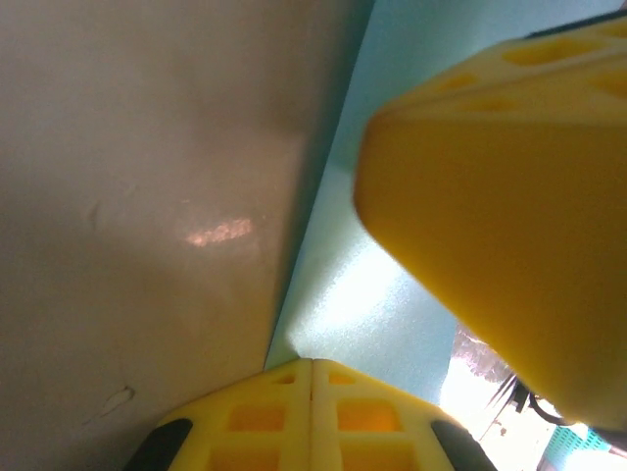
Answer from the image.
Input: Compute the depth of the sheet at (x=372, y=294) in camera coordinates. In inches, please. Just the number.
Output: 4.1
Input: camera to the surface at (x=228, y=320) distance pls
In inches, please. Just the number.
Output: 2.8
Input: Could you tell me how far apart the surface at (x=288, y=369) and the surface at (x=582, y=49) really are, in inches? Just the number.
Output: 3.0
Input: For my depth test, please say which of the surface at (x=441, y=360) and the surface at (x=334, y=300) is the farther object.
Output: surface at (x=441, y=360)
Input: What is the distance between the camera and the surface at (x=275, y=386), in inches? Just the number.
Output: 3.0
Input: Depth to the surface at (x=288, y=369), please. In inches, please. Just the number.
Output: 3.3
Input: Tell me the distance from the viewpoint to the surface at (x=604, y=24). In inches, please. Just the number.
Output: 2.3
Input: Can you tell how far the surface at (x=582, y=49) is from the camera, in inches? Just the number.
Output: 2.1
